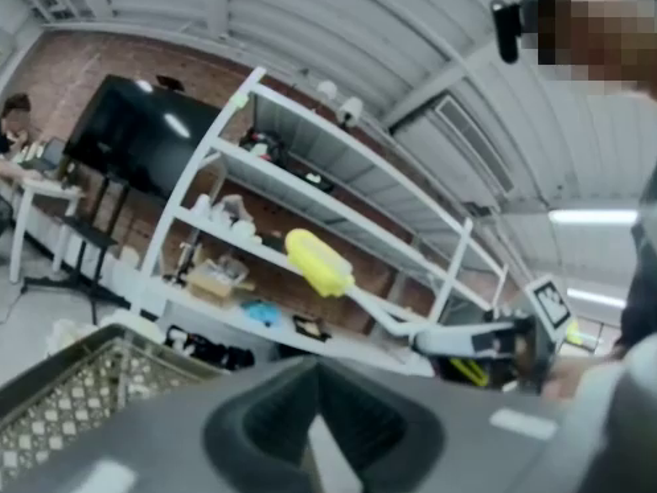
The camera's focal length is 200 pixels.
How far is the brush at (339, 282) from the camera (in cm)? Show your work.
Actual size ≈ 16.7 cm
Endpoints: (286, 239), (404, 335)
Size in the image = √((404 − 286)² + (335 − 239)²) = 152 px
Depth = focal length × actual size ÷ size in the image = 200 × 16.7 ÷ 152 = 22.0 cm
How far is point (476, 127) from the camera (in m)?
1.165
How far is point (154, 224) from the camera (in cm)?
134.2
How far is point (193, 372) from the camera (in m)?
0.460
